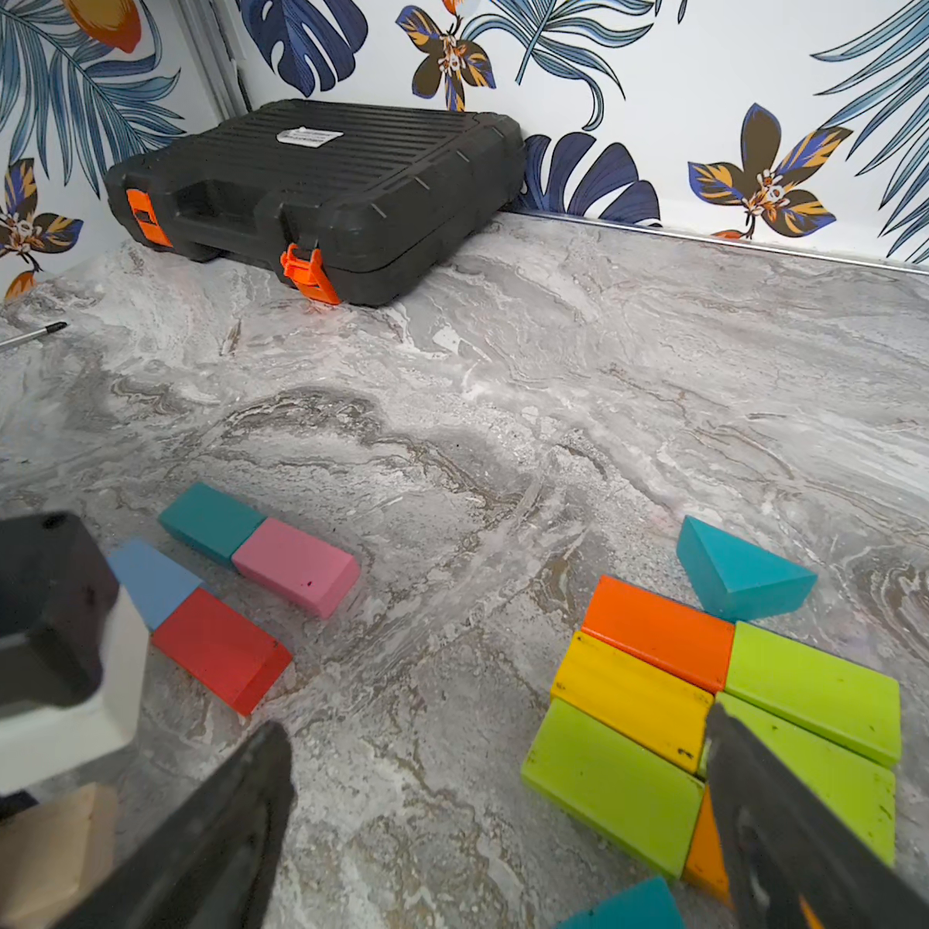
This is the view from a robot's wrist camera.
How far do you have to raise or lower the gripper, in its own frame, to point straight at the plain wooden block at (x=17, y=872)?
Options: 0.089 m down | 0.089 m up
0.089 m down
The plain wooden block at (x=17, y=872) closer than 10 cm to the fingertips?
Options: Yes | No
No
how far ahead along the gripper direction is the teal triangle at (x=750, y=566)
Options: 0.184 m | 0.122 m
0.122 m
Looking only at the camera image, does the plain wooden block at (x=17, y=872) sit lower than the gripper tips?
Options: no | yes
yes
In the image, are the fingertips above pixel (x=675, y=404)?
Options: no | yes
no
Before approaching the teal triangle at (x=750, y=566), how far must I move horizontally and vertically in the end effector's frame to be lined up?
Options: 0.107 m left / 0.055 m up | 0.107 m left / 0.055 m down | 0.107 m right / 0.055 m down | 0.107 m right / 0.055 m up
0.107 m right / 0.055 m down
